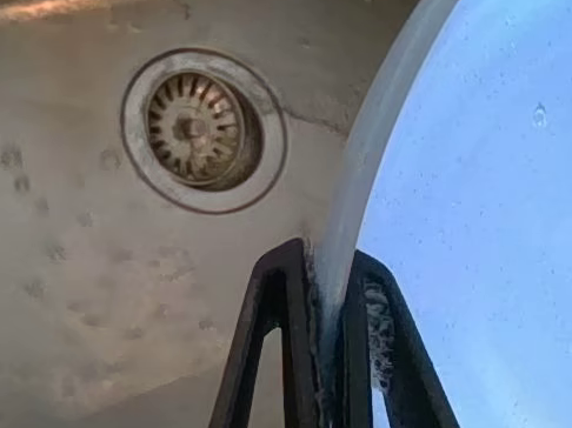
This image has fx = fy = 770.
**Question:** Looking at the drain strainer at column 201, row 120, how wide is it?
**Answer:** 11.8 centimeters

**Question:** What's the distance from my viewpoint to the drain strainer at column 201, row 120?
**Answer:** 53.6 centimeters

